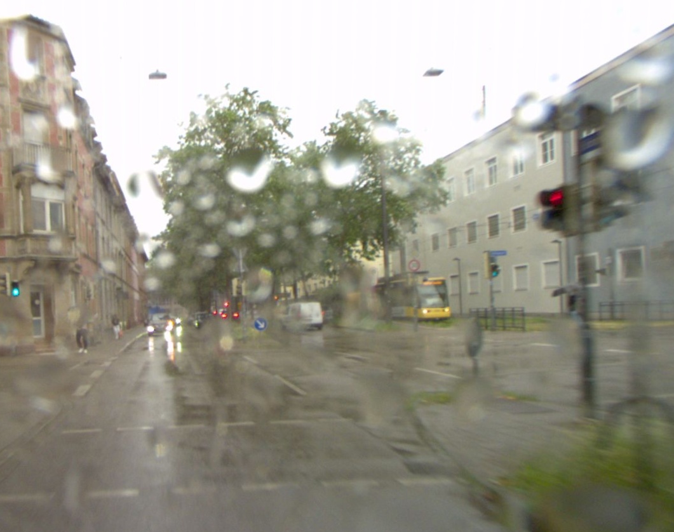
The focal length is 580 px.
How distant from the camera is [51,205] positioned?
2117 centimetres

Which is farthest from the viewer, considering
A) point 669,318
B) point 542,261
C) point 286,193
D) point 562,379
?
point 286,193

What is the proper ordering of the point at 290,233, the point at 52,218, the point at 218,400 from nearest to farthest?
the point at 218,400
the point at 52,218
the point at 290,233

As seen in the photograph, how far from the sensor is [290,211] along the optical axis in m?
45.2

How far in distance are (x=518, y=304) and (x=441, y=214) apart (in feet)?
42.1

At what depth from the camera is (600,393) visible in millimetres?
8210

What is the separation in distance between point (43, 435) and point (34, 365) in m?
12.2

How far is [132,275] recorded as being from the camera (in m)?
60.9

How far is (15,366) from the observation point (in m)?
17.4

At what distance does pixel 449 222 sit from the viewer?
172 feet

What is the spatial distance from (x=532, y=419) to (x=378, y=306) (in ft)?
118

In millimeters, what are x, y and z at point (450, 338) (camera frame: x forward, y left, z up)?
(23762, -3821, -2786)

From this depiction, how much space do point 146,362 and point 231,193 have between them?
72.0ft

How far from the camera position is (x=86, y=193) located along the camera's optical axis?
30083mm

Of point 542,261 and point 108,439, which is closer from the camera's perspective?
point 108,439

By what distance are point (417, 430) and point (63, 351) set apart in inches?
694

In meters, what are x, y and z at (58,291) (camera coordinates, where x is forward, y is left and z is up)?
(21.57, 11.33, -0.93)

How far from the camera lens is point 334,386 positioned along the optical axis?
11856mm

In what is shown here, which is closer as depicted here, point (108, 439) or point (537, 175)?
point (108, 439)

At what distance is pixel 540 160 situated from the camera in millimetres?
41315

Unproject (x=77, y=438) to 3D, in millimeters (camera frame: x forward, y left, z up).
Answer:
(7087, 3500, -2338)

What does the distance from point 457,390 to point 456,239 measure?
4196 cm
